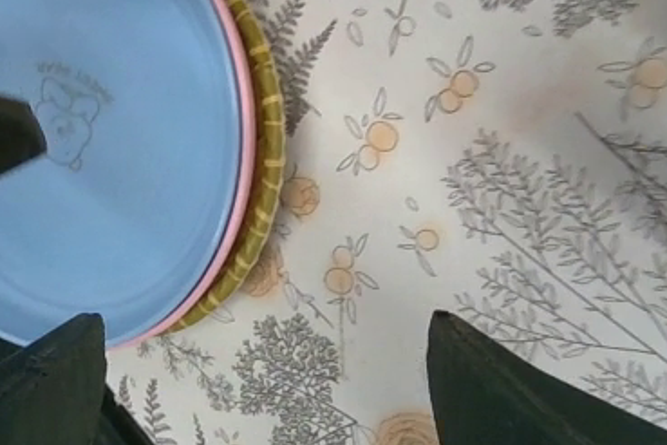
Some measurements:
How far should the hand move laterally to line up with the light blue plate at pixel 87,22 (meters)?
Roughly 0.079 m to the left.

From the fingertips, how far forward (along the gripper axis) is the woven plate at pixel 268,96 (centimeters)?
Something like 13.4 cm.

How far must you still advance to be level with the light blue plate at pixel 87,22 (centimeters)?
About 18.6 cm.

